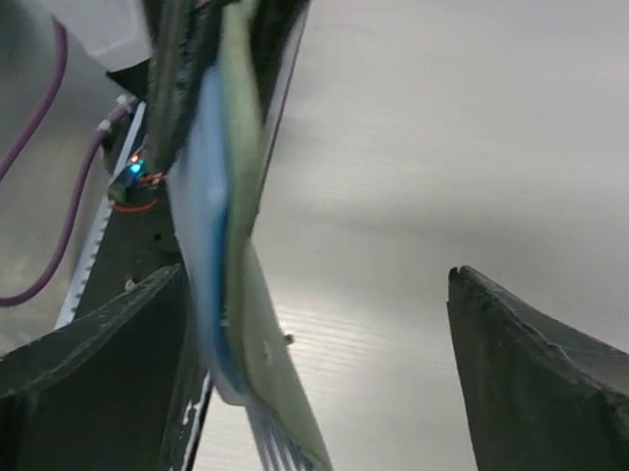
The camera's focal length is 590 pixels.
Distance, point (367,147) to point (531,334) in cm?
About 37.2cm
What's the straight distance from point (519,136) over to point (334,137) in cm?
About 14.2cm
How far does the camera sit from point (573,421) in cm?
About 7.5cm
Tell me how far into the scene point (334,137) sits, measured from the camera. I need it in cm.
About 46.8cm
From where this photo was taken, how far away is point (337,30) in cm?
About 51.0cm
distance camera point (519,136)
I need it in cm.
About 44.2cm
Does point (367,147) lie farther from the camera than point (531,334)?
Yes
